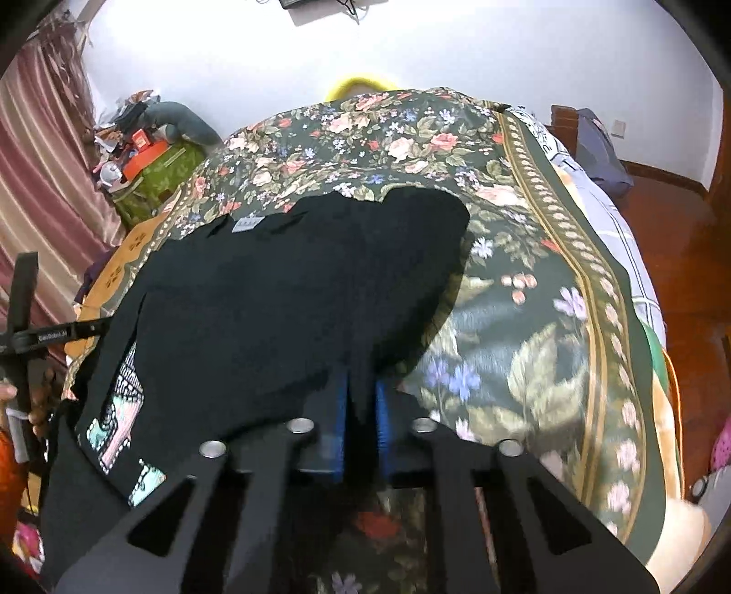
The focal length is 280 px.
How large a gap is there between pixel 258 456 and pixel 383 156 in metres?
0.422

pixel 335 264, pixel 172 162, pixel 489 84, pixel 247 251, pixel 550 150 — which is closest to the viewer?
pixel 335 264

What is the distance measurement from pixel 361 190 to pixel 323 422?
18.5cm

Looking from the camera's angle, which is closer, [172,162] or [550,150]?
[550,150]

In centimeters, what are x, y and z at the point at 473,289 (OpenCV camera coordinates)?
(6.0, -0.7, 13.7)

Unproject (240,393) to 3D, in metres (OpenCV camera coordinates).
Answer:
(-0.054, 0.041, 0.118)

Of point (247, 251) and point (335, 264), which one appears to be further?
point (247, 251)

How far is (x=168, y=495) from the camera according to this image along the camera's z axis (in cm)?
4.6

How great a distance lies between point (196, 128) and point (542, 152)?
5.228 feet

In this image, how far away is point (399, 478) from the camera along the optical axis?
0.064 metres

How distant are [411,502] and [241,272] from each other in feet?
0.512

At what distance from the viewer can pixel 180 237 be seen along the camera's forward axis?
1.509ft

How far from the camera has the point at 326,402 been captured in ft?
0.297

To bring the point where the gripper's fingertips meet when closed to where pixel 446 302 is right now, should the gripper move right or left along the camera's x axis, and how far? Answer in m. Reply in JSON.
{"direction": "right", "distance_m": 0.045}

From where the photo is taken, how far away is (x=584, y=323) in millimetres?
99

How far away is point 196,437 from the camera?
0.113 metres

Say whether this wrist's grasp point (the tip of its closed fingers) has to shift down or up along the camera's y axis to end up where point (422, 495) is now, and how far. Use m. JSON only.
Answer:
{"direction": "down", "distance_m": 0.040}

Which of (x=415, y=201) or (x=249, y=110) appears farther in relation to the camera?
(x=249, y=110)

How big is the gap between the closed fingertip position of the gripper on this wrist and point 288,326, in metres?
0.042

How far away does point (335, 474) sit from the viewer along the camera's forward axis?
2.46 inches

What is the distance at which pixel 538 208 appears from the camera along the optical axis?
8.21 inches

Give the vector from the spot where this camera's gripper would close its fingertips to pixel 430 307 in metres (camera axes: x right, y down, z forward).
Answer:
(0.034, -0.035, 0.004)

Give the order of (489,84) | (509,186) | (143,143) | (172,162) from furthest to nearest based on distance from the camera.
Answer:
(172,162) → (143,143) → (489,84) → (509,186)

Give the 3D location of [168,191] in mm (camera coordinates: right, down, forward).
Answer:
(-803, -479, 935)

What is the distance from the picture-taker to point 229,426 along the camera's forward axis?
0.110 m

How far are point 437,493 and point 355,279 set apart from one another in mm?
104

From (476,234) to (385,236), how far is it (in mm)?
58
